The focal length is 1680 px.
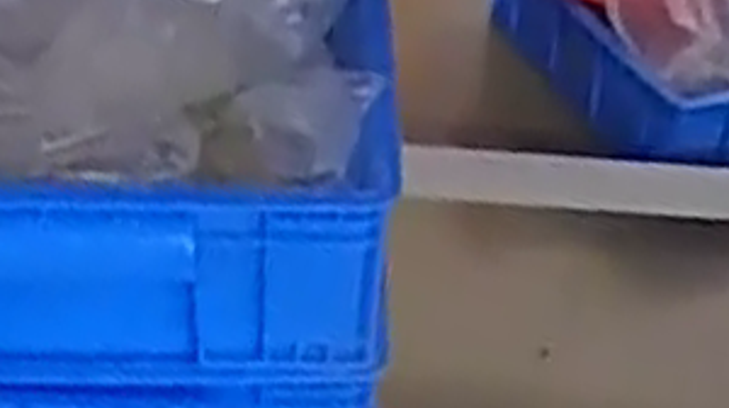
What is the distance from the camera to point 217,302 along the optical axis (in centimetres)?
82.3

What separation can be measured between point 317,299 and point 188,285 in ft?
0.204

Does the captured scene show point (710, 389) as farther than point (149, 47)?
Yes

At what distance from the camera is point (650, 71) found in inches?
57.74

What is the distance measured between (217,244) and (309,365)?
0.084 meters

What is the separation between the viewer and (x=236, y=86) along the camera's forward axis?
0.890 meters

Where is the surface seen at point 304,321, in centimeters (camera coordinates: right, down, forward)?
(-2.9, 5.7, 82.5)

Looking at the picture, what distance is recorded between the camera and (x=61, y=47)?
90.9 centimetres

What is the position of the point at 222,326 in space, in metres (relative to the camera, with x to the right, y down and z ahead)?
(-0.069, 0.060, 0.830)

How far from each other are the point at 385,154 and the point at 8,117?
18.7 cm

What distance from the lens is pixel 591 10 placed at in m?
1.515

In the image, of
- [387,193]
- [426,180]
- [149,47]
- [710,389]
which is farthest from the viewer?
[710,389]

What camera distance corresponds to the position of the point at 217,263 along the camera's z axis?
805 mm

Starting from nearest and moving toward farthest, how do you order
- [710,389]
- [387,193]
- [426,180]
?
[387,193]
[426,180]
[710,389]

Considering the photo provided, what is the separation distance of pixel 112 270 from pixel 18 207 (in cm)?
5.6

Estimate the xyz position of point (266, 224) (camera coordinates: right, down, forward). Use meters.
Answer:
(-0.046, 0.010, 0.792)

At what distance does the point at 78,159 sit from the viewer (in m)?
0.812

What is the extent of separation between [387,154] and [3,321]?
0.656 ft

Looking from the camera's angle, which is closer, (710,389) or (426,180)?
(426,180)

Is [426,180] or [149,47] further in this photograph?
[426,180]

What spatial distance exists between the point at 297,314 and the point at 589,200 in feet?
1.518

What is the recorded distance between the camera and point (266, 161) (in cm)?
85.4

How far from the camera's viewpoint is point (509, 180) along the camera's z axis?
1.235 metres
